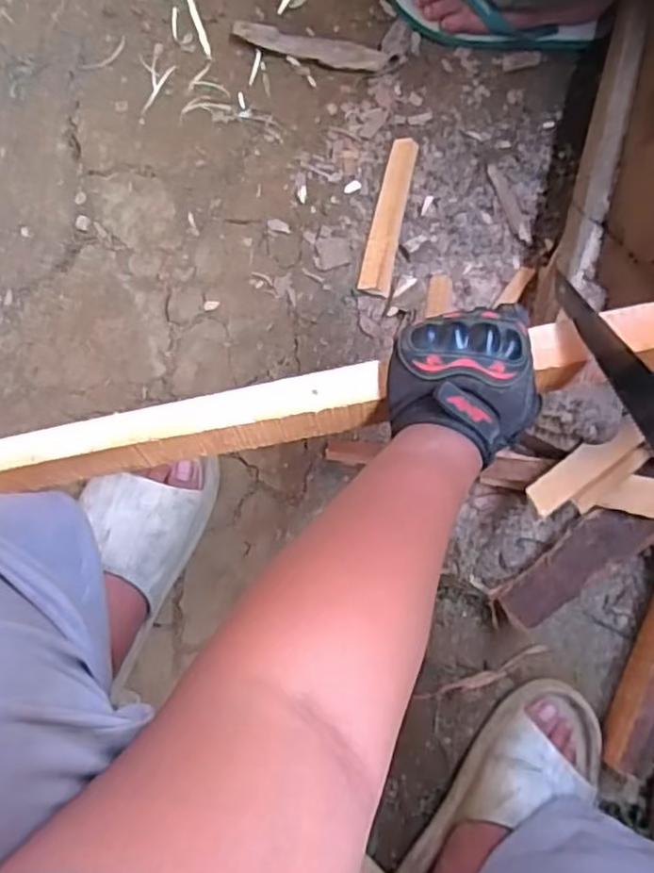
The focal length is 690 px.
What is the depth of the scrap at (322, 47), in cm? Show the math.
Opposite edges: (231, 33), (389, 64)
Actual size ≈ 17.8 cm
Apparent size = √((389 - 231)² + (64 - 33)²) = 161 px
Depth = focal length · actual size / apparent size = 690 · 17.8 / 161 = 76.3 cm
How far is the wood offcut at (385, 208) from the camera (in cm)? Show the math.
Opposite edges: (403, 138), (371, 294)
Actual size ≈ 17.7 cm
Apparent size = √((403 - 371)² + (294 - 138)²) = 159 px
Depth = focal length · actual size / apparent size = 690 · 17.7 / 159 = 76.8 cm
